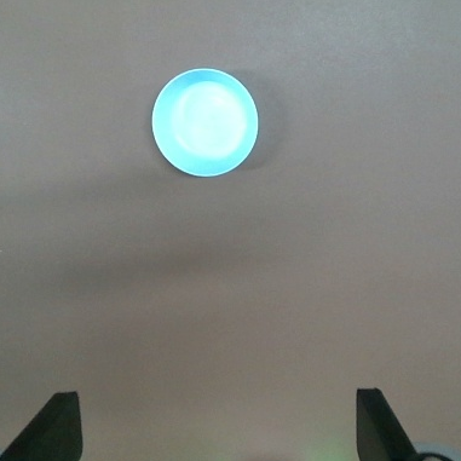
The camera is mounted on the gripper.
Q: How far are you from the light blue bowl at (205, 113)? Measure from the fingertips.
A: About 17.5in straight-line.
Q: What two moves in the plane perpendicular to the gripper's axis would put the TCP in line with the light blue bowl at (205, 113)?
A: Move 1.5in left and 5.9in up.
